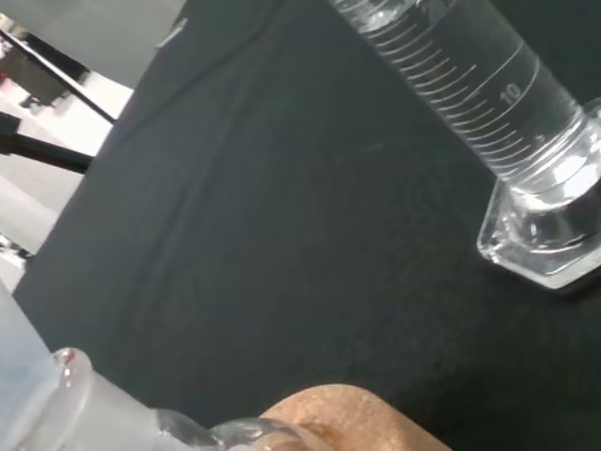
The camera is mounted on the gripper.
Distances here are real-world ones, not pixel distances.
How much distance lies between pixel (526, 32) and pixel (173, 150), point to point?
29.3 centimetres.

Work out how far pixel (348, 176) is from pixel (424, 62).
14.3 centimetres.

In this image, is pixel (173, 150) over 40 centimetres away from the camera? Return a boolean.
True

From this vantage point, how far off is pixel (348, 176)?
32.0 centimetres.

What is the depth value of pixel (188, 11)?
79.3 centimetres.

